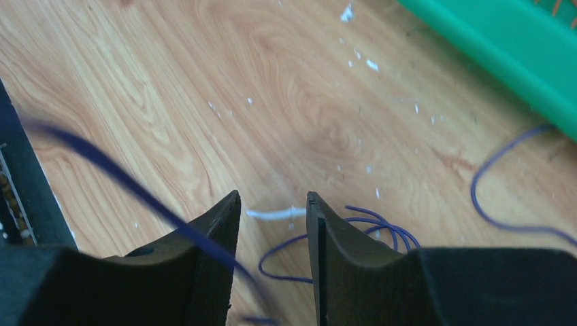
Input: Camera-to-surface at (x=534, y=216) range? Tell me briefly.
Output: The scene depth at the surface at (x=534, y=216) is 14.3cm.
Input: Can you tell how far the surface at (x=281, y=68) is from the camera? Tell me briefly.
Output: The surface at (x=281, y=68) sits 18.9cm from the camera.
Input: Give an estimate of the distance between the surface at (x=281, y=68) and the surface at (x=502, y=18). Answer in a sentence.
Output: The distance of the surface at (x=281, y=68) from the surface at (x=502, y=18) is about 11.6cm.
